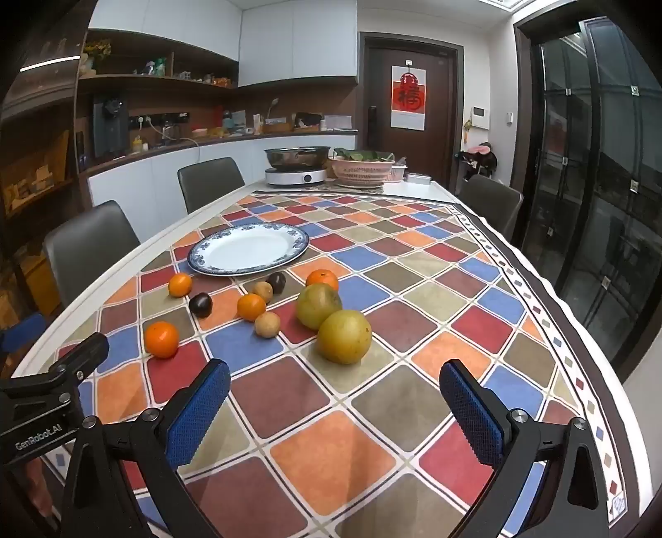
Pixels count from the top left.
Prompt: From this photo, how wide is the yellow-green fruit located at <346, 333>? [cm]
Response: 4.5 cm

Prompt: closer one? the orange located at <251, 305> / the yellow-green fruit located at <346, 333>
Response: The yellow-green fruit

